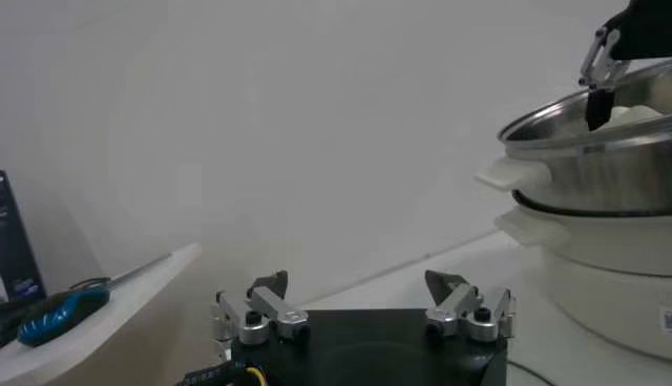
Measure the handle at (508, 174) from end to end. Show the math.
True size ~ 7.3 cm
Edge pixels: (477, 174), (550, 174)
Apparent size = 550 - 477 = 73 px
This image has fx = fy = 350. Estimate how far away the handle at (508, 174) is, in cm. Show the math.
Depth = focal length * true size / apparent size = 350 * 7.3 / 73 = 35.0 cm
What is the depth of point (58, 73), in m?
0.638
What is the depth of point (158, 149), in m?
0.657
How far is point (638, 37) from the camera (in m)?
0.300
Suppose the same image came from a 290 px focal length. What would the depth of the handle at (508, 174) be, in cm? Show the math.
Depth = focal length * true size / apparent size = 290 * 7.3 / 73 = 29.0 cm
